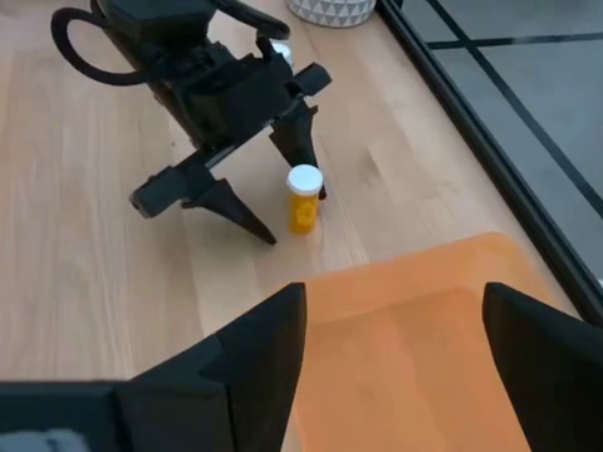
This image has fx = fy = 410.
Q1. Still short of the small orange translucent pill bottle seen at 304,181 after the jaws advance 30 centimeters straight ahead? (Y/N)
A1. N

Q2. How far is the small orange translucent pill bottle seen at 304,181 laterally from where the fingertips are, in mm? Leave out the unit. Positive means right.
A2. -49

